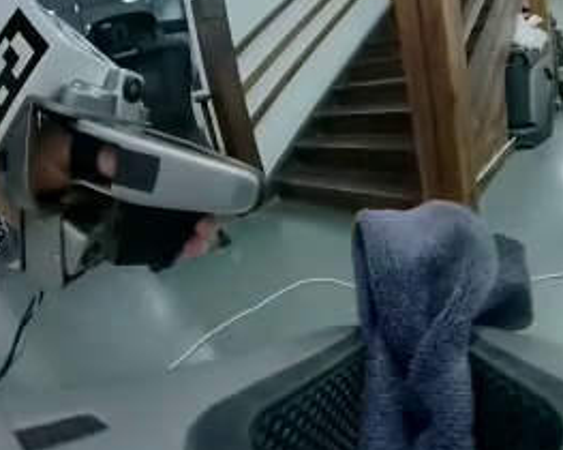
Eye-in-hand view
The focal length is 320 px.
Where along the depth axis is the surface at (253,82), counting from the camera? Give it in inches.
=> 79.8
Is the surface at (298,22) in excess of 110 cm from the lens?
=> yes
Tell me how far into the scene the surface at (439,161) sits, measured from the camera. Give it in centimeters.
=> 96.0
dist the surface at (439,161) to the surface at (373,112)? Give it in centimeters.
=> 90.6
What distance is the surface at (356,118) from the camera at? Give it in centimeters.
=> 188.0
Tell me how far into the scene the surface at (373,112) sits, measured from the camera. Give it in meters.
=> 1.749
